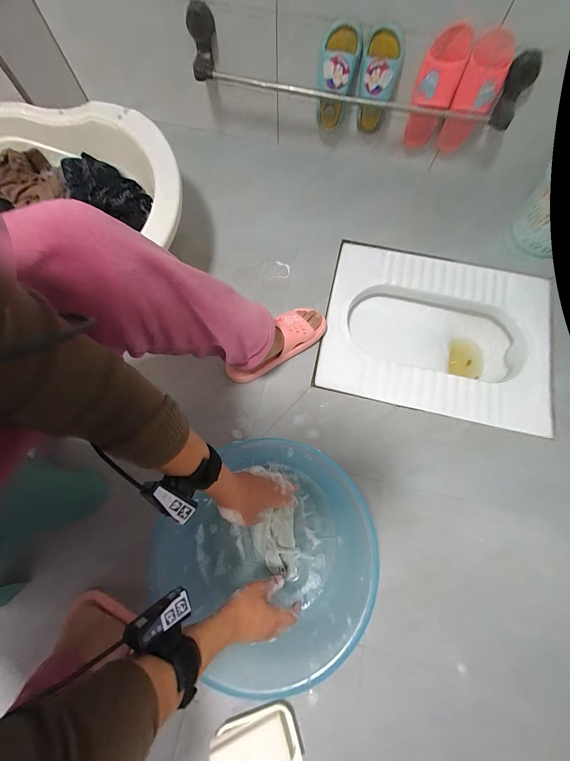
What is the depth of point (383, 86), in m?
0.65
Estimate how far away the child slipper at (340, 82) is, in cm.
67.8
